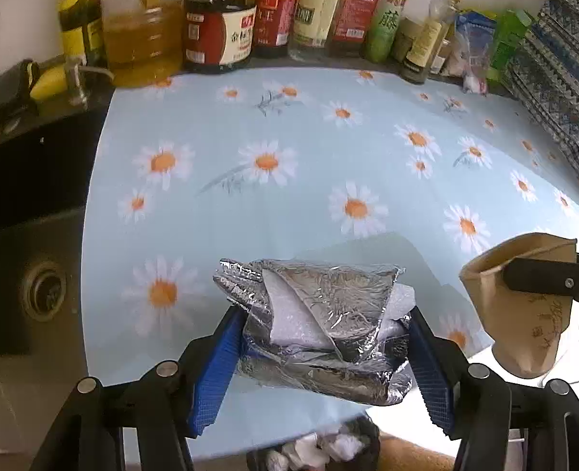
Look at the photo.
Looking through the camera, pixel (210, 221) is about 0.25 m away.
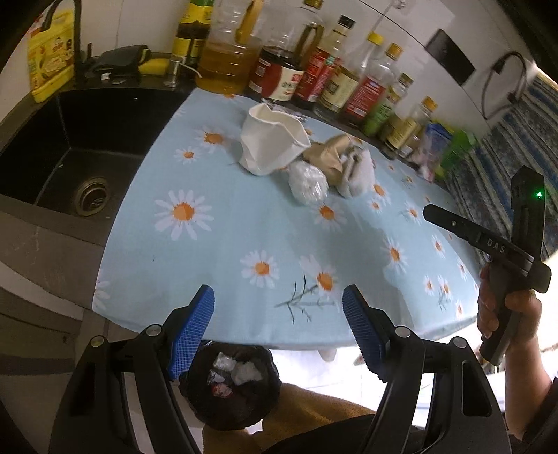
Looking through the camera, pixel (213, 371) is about 0.48 m away.
